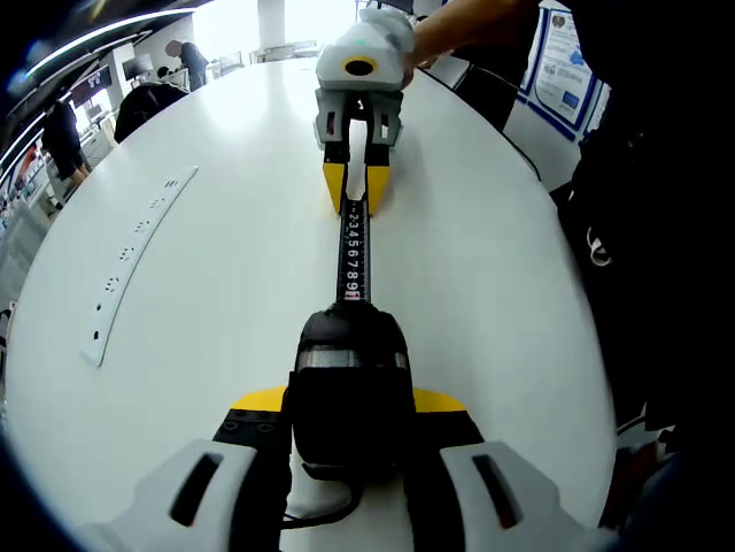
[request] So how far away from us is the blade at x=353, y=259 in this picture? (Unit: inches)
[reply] 7.6 inches
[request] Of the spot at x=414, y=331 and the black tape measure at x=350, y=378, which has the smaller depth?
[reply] The black tape measure at x=350, y=378
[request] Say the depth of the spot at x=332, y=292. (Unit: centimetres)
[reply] 18.2 centimetres
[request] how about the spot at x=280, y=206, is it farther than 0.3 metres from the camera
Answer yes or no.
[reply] No
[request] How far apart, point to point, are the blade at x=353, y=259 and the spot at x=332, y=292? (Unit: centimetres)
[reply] 3.3 centimetres
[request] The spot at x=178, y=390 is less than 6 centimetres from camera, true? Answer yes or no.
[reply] No
